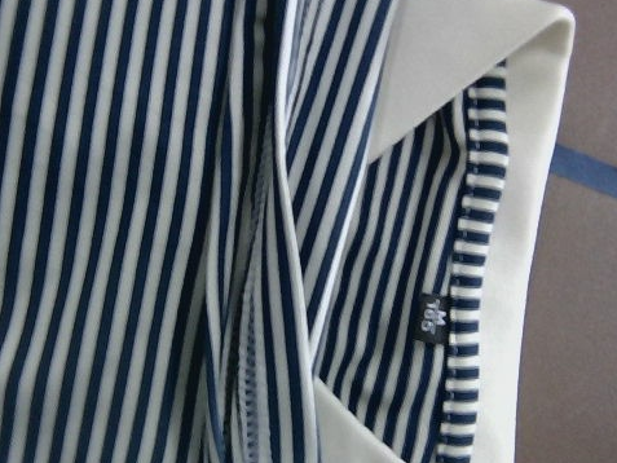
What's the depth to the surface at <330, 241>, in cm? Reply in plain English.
15.6 cm or so.
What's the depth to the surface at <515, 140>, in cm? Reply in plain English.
17.8 cm or so.
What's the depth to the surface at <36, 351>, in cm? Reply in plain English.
14.2 cm or so.
